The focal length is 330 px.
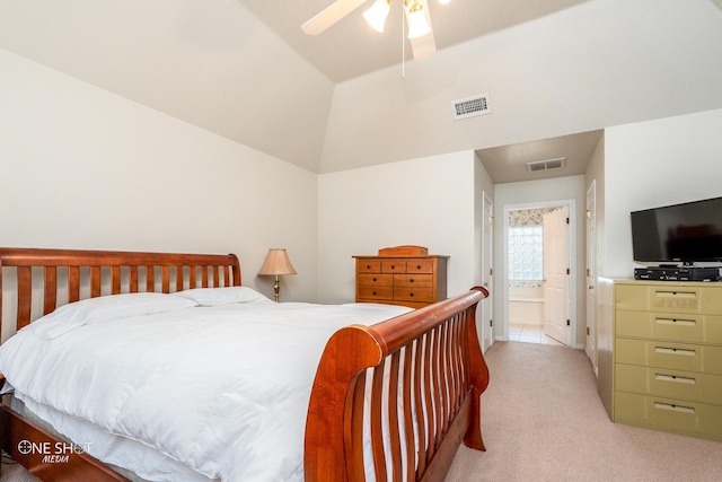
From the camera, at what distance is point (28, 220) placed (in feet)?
6.84

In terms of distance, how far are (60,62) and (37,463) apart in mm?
2344

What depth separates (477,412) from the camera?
211 cm

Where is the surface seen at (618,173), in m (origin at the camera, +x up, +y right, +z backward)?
(0.61, 2.32, -3.00)

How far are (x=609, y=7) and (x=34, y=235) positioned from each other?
4148 millimetres

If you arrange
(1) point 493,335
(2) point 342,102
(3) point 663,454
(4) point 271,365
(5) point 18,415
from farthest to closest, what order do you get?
(1) point 493,335
(2) point 342,102
(3) point 663,454
(5) point 18,415
(4) point 271,365

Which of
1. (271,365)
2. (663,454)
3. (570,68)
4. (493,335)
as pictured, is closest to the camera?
(271,365)

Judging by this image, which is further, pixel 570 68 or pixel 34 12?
pixel 570 68

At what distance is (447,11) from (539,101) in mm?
1219

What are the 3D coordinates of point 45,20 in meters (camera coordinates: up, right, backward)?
(1.31, -1.88, -2.00)

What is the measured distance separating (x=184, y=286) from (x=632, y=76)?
4.08 m

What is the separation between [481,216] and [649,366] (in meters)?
2.19

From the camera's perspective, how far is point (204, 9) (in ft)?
7.55

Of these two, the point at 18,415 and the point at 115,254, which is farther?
the point at 115,254

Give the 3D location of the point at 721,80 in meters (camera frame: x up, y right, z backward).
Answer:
(1.21, 2.73, -2.53)

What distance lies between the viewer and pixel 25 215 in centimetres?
207

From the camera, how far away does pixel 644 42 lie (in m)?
2.46

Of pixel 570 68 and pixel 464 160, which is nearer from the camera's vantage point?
pixel 570 68

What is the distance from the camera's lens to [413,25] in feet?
5.67

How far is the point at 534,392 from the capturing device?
3018mm

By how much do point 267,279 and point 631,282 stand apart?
3.34m

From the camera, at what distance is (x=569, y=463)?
196 cm

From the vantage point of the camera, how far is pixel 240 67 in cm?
282
